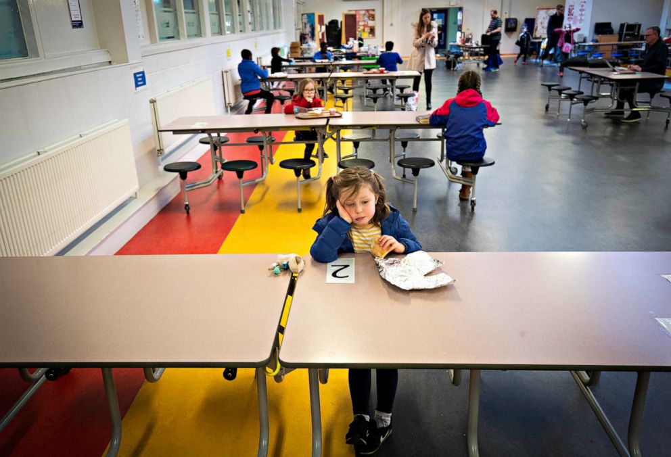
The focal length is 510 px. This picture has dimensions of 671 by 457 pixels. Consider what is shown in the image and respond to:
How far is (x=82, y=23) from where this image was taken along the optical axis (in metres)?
4.21

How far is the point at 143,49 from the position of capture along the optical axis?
5332 millimetres

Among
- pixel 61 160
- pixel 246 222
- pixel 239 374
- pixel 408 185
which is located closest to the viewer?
pixel 239 374

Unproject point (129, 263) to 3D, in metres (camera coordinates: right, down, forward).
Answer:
(-0.82, 0.14, 2.04)

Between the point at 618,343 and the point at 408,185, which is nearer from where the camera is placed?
the point at 618,343

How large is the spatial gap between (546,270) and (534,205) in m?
3.20

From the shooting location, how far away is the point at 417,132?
26.1 ft

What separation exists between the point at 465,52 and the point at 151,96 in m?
19.1

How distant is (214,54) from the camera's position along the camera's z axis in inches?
330

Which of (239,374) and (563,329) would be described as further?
(239,374)

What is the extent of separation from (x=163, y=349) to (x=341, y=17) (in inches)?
907

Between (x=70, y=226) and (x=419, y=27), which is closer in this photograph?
(x=70, y=226)

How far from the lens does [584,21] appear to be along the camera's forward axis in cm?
1675

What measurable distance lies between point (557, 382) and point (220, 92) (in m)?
7.69

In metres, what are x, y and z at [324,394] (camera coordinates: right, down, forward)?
(-0.05, 0.77, 2.39)

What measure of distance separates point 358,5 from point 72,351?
909 inches

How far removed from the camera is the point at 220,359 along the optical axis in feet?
4.63

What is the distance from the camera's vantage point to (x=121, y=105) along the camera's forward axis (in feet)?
15.0

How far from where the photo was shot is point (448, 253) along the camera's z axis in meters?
2.08

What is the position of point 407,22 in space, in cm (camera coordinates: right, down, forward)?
(313, -895, 2228)

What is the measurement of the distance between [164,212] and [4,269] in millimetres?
2917

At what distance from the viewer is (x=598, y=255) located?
2.00 m

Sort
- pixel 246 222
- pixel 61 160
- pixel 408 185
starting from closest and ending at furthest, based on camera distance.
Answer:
pixel 61 160 → pixel 246 222 → pixel 408 185
